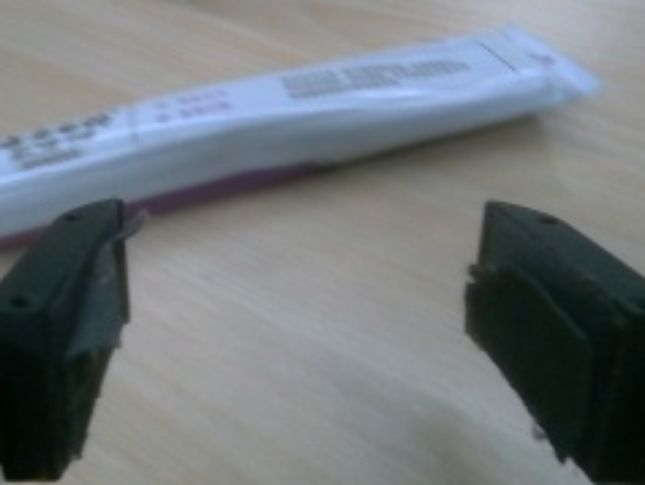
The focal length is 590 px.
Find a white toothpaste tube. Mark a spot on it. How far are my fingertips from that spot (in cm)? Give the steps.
Where the fingertips would meet: at (292, 244), depth ≈ 11.2 cm
White toothpaste tube: at (216, 140), depth ≈ 15.7 cm
Ahead = object depth − fingertip depth = 15.7 − 11.2 = 4.5 cm
Right of the fingertips ≈ -1.7 cm
Down from the fingertips ≈ -2.4 cm
Total distance = √(ahead² + right² + down²) = √(4.5² + (-1.7)² + (-2.4)²) = 5.4 cm
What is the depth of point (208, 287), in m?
0.161
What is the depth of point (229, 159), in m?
0.160
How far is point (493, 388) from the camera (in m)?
0.135
